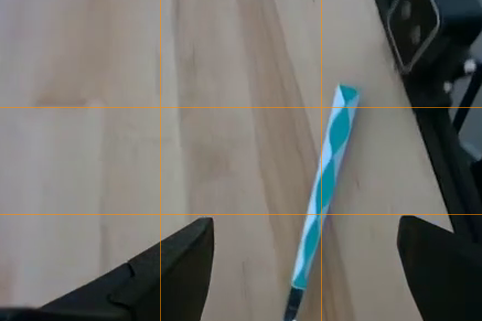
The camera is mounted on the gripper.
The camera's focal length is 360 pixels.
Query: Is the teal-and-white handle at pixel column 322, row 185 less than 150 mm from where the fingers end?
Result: Yep.
